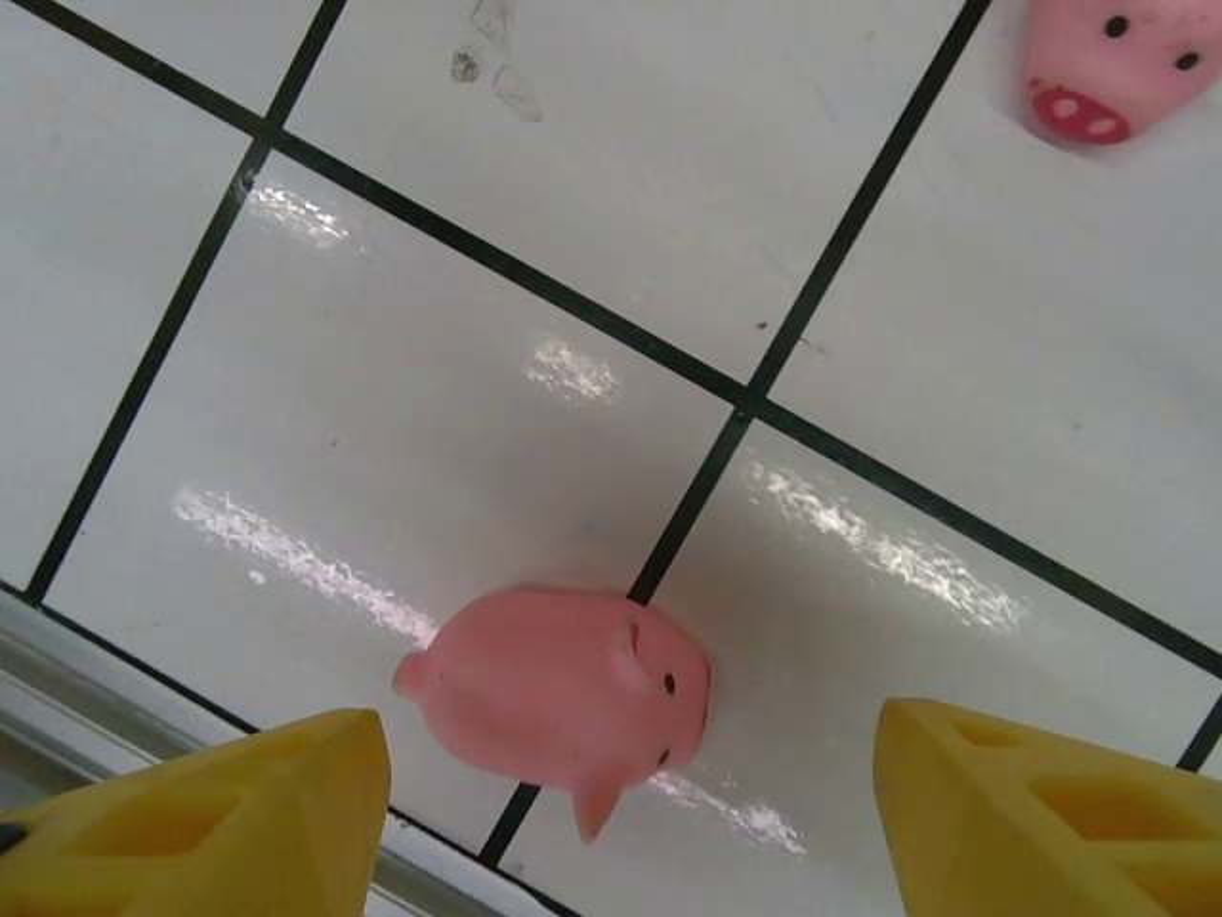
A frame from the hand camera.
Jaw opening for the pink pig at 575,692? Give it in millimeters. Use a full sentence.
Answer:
The pink pig at 575,692 measures 39 mm across.
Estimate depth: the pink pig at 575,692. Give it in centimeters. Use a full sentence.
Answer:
From where the picture was taken, the pink pig at 575,692 is about 12.3 cm away.
